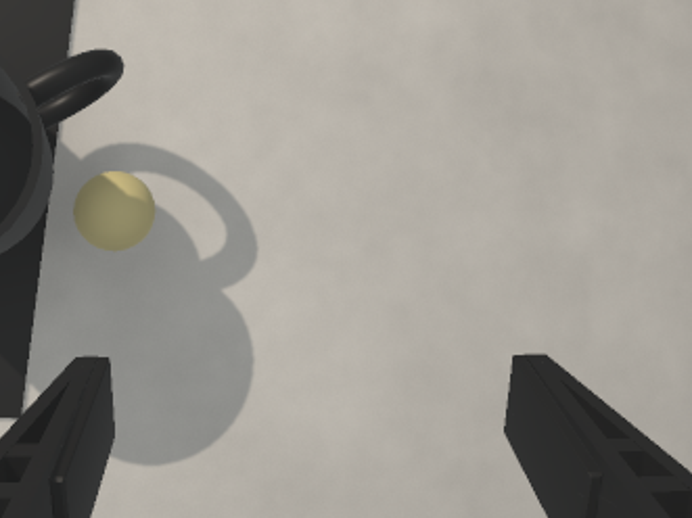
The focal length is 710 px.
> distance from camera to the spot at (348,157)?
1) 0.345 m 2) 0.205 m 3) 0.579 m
1)
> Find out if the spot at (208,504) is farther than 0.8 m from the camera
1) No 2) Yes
1)
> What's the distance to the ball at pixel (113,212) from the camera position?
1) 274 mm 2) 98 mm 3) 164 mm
1)
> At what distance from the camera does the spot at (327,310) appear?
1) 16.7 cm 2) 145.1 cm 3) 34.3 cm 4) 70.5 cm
3)
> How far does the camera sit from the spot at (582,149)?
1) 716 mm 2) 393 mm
2)
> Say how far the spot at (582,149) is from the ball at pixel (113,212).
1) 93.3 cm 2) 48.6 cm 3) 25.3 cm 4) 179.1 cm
3)
